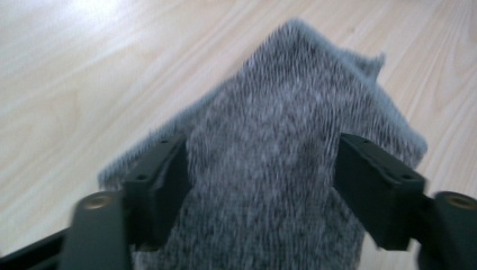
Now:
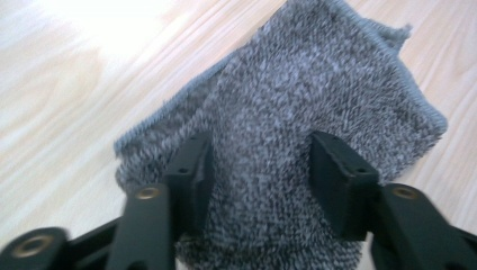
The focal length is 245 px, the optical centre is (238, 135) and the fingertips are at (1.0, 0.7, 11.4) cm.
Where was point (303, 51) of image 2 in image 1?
[286, 83]
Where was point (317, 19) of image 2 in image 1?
[298, 53]
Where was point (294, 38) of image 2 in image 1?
[277, 72]
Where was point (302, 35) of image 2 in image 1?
[284, 68]
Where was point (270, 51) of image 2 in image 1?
[256, 85]
